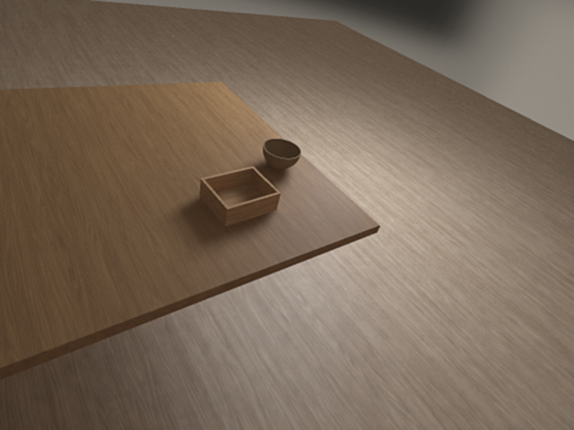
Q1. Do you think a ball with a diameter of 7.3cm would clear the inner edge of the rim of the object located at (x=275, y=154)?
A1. Yes

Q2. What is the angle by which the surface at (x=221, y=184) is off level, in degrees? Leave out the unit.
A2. 89

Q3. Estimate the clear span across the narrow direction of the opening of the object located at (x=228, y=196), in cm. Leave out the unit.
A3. 11.7

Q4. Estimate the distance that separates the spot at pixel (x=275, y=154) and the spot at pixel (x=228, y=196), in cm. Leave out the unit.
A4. 27.2

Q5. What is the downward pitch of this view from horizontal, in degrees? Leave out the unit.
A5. 39

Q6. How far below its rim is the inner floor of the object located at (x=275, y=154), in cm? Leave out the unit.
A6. 5.4

